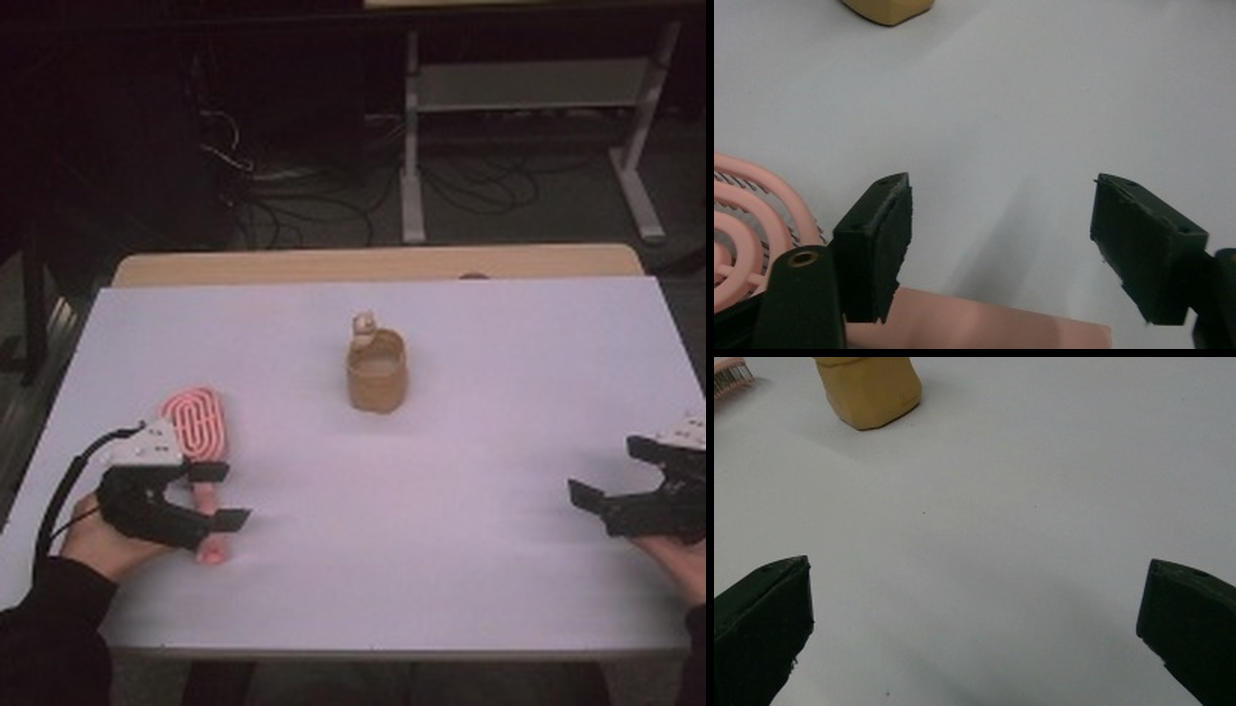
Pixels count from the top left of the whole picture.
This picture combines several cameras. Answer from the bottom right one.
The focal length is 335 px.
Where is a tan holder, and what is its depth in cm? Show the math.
Location: (869, 387)
Endpoints: (826, 393), (920, 393)
Size in the image = 920 - 826 = 94 px
True size ~ 8.1 cm
Distance from the camera = focal length * true size / size in the image = 335 * 8.1 / 94 = 28.9 cm
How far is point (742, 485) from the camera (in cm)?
27.3
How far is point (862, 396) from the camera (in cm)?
27.0
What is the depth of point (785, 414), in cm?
34.6
